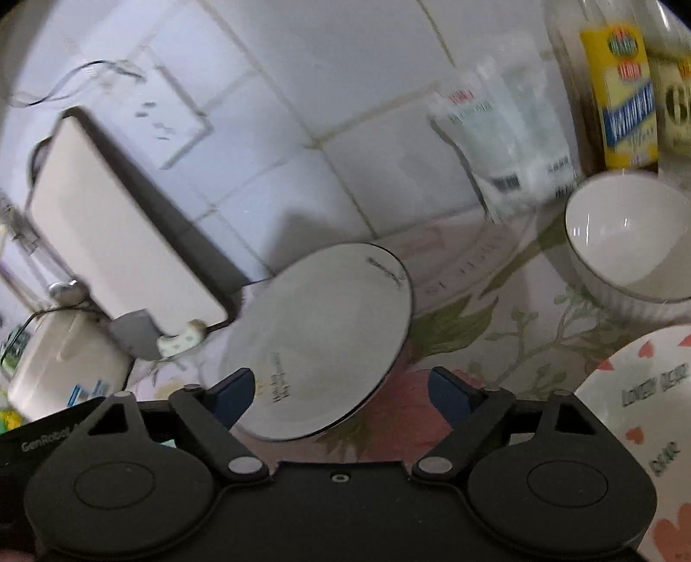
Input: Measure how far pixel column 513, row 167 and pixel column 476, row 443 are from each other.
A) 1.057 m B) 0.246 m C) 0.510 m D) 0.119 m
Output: B
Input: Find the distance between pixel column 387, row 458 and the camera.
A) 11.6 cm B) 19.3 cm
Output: B
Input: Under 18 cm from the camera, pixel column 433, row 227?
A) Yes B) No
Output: B
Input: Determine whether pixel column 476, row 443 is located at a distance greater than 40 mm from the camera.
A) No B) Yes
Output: B
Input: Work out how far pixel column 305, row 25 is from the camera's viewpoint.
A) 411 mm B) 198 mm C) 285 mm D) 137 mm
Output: B
